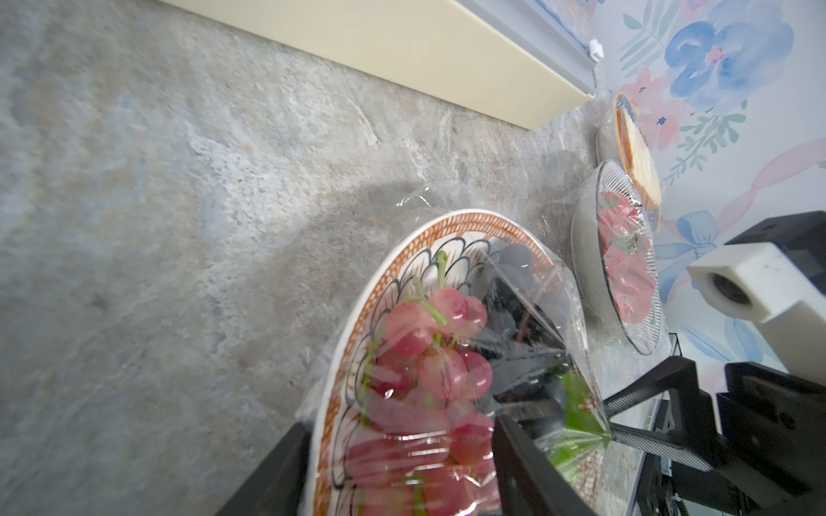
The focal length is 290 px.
> In this picture, the strawberry dish at (583, 259) is left of the gripper or right?
right
> I need the approach-axis distance from the fingertips to the strawberry dish at (583, 259).
around 18.6 cm
